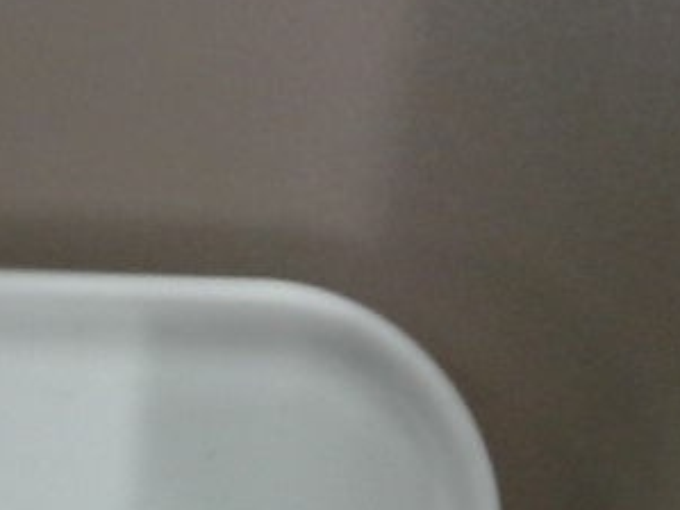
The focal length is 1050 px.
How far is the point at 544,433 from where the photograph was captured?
6.12 inches

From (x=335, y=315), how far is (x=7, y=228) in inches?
2.23

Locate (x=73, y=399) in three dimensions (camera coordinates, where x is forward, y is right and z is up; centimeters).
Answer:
(16.4, -4.1, -2.2)

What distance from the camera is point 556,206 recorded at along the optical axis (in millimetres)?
155

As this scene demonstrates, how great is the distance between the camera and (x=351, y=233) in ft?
0.53

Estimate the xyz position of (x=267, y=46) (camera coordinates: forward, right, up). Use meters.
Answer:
(0.164, -0.011, 0.033)

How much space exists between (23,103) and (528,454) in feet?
0.32

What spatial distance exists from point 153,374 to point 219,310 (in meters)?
0.01

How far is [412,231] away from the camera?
6.28 inches

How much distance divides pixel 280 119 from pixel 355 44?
0.65 inches

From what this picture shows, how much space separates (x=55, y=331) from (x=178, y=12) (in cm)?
5.3

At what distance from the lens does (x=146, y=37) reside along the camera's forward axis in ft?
0.55

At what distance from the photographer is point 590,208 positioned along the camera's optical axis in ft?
0.51

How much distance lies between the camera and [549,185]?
0.16m

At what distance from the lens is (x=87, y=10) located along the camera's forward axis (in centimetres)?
17.0

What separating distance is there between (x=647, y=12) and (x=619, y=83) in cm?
1.1

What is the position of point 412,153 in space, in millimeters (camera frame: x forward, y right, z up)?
(160, 11, 15)

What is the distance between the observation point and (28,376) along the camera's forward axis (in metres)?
0.17
